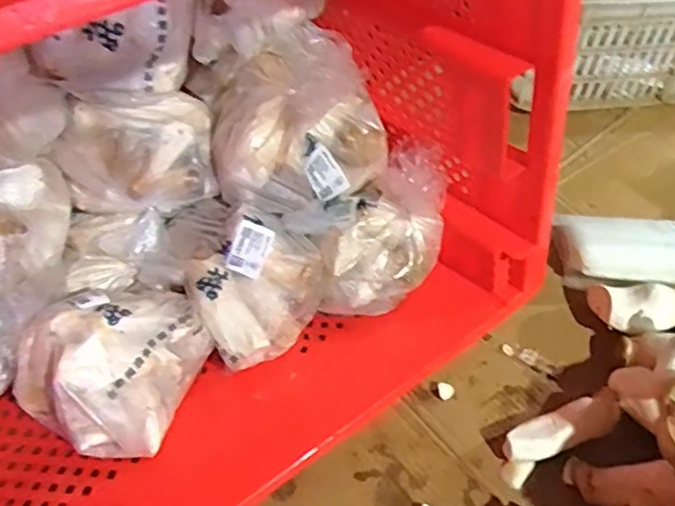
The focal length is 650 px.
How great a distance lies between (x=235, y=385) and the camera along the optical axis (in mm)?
606

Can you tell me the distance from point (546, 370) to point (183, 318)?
34.0cm

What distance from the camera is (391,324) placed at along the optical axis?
2.102 ft

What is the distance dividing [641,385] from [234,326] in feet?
1.193

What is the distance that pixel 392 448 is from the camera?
57.6cm

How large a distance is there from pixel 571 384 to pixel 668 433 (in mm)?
115

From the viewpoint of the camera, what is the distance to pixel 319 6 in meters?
0.563

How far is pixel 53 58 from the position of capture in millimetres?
471

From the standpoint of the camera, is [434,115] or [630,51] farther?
[630,51]

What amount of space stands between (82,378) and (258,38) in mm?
293

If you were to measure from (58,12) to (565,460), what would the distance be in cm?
51.1

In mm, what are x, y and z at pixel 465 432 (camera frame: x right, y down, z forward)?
(116, 162, 587)

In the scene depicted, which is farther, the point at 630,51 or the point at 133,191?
the point at 630,51

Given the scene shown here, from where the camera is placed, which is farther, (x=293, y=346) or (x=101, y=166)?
(x=293, y=346)

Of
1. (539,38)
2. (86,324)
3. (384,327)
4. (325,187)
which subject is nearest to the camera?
(539,38)

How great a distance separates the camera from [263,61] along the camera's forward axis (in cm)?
54.8

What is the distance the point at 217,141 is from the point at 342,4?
17.3 centimetres

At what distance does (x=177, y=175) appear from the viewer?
0.564 metres

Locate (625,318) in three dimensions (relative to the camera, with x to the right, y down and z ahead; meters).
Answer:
(0.278, 0.063, 0.615)

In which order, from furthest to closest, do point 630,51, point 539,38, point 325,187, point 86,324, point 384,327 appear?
point 630,51 → point 384,327 → point 325,187 → point 86,324 → point 539,38

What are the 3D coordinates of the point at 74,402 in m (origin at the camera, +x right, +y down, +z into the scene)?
(-0.193, 0.110, 0.501)

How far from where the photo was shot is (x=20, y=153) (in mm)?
500

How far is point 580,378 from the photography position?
61.5cm
